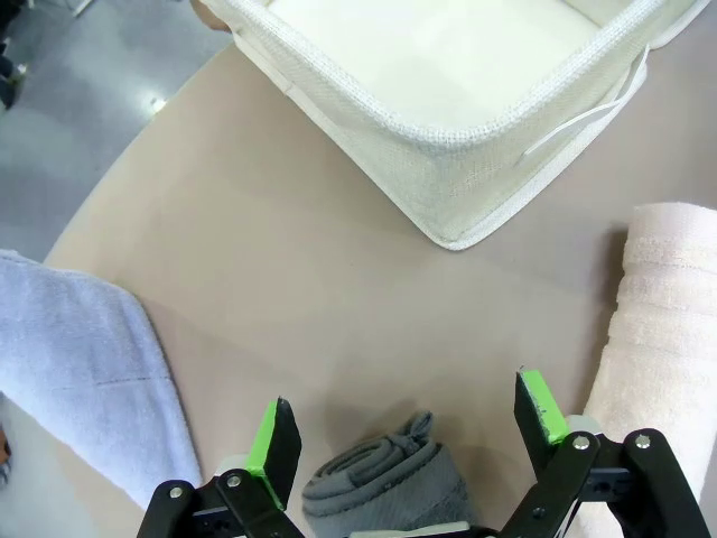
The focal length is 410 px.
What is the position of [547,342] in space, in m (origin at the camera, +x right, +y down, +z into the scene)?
(0.115, 0.041, 0.226)

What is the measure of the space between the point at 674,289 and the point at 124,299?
1.135 ft

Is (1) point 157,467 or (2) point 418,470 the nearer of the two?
(2) point 418,470

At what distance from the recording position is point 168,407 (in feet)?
0.862

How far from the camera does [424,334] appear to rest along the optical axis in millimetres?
244

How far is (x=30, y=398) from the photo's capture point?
18.1cm

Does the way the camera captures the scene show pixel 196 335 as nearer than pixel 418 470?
No

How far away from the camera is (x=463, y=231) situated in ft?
0.755

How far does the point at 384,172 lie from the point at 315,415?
0.159 meters

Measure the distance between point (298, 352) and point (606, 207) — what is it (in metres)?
0.222

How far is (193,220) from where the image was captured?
293 millimetres

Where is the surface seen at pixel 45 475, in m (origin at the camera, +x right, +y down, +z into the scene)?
(-0.352, 0.227, 0.319)

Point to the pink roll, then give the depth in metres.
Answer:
(661, 337), 0.149 metres

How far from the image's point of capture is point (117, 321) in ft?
0.814

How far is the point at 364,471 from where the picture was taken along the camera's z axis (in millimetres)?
189

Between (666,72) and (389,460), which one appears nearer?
(389,460)

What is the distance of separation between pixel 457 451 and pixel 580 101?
20.5 centimetres

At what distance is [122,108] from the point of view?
4.893ft
